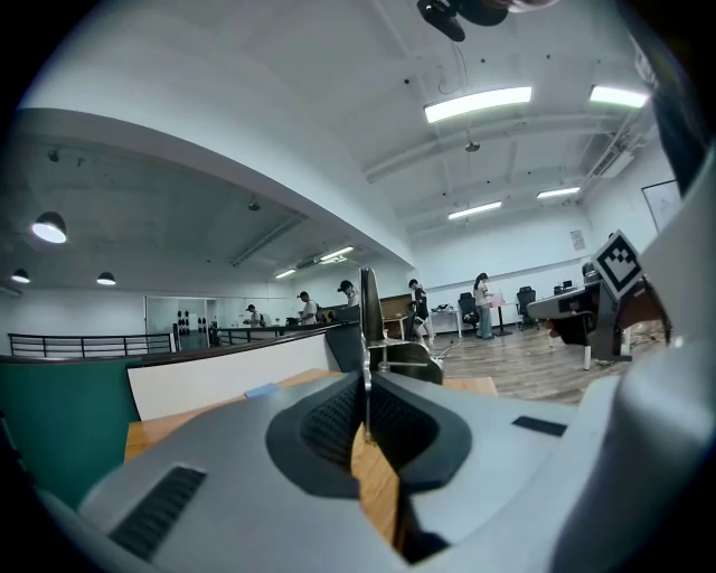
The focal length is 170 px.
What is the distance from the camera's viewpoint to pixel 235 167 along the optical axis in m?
0.863

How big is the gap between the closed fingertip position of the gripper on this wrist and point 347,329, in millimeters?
1278

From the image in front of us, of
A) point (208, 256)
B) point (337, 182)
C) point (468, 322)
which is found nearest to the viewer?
point (337, 182)

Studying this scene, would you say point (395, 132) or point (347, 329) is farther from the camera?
point (395, 132)

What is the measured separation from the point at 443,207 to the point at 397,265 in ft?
7.426

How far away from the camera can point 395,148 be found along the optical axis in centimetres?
230.9

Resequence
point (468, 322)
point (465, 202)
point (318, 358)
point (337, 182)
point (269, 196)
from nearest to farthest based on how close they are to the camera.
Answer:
point (318, 358) < point (269, 196) < point (337, 182) < point (465, 202) < point (468, 322)

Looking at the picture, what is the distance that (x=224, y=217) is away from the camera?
3.131 meters

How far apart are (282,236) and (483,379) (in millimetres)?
4966

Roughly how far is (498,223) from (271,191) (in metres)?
5.373

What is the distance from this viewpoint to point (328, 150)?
1.851 m

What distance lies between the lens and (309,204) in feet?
4.826

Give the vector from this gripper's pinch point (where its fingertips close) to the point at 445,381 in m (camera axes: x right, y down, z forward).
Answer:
(0.369, 0.349, 0.514)

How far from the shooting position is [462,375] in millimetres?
1985

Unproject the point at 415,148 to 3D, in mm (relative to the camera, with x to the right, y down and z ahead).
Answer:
(918, -2230, 2164)

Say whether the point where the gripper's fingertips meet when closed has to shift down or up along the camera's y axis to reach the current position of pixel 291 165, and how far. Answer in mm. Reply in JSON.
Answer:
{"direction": "up", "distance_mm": 1165}

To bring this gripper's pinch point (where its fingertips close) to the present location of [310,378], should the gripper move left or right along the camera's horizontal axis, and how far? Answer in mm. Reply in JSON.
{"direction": "left", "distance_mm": 274}

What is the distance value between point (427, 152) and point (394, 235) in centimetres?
172.9

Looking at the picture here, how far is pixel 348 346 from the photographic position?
1.277m

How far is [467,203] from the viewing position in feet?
10.612

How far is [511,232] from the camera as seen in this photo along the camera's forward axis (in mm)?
3572

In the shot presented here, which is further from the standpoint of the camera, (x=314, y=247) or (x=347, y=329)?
(x=314, y=247)

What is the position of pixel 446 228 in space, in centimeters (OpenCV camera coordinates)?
(258.8, -171.7, 444.0)

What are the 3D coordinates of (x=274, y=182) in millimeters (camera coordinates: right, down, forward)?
(-652, -822, 1119)

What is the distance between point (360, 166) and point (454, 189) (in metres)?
2.205

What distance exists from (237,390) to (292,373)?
1.107 ft

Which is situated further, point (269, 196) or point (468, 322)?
point (468, 322)
